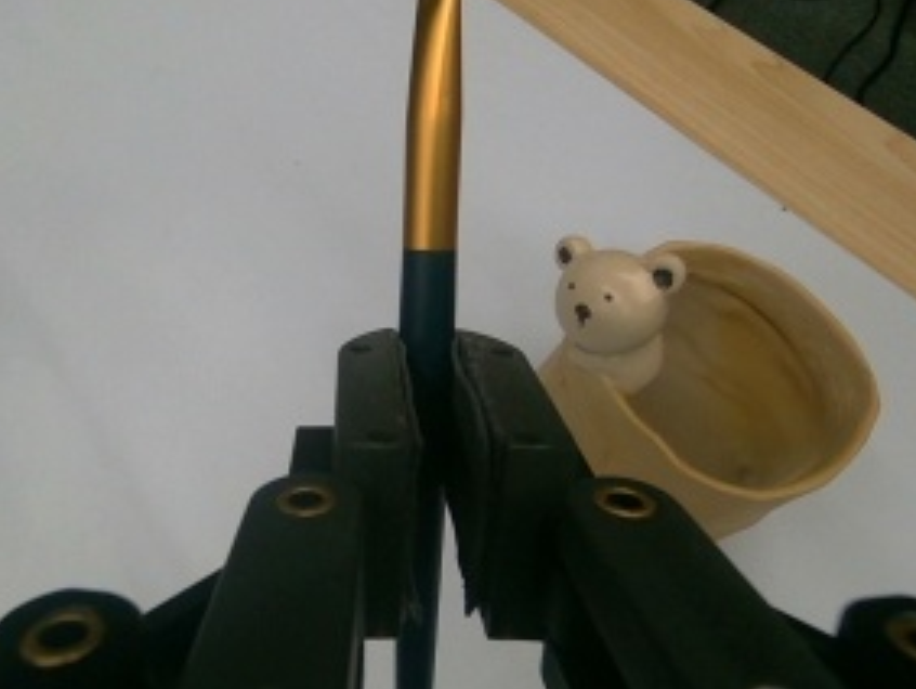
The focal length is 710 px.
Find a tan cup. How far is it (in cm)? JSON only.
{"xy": [755, 391], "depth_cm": 22.9}
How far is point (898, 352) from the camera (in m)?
0.269
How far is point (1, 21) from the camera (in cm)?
38.0
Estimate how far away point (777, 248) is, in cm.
29.3
